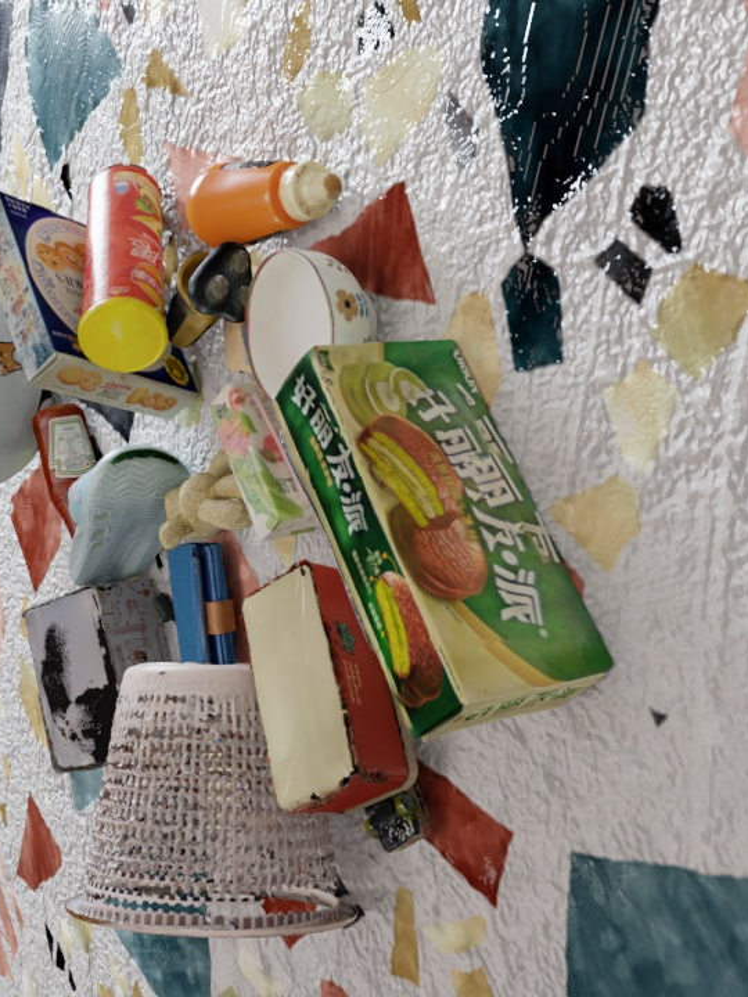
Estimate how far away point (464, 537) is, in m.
0.734
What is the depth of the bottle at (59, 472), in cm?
136.0
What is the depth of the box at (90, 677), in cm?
133.3
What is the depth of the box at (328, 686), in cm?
90.4
